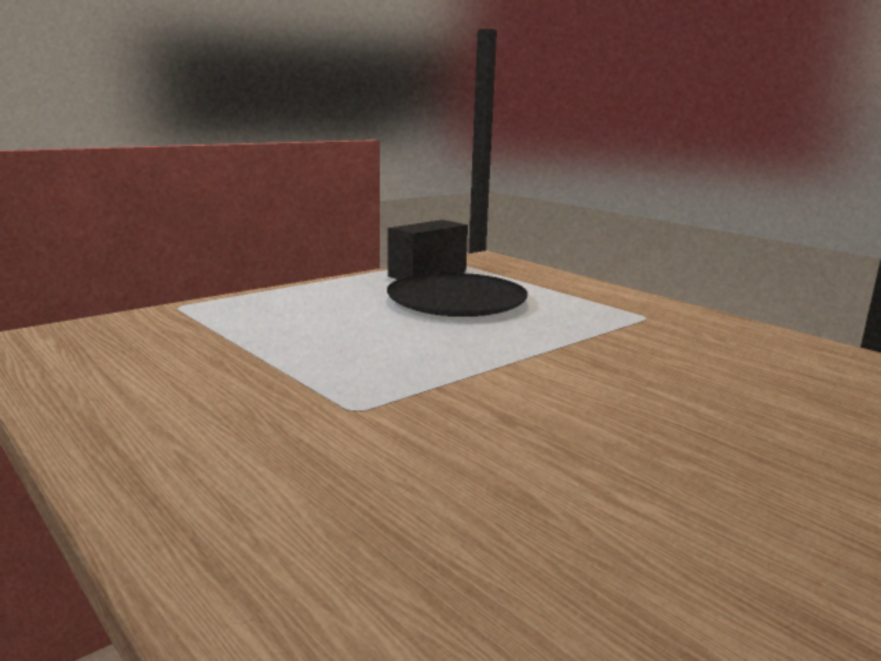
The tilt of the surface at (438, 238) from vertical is 0°.
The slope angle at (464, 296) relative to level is 0°.
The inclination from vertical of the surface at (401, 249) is 0°.
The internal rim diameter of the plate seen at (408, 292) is 17.2 cm.
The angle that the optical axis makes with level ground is 19°.
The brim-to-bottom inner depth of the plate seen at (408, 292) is 1.1 cm.
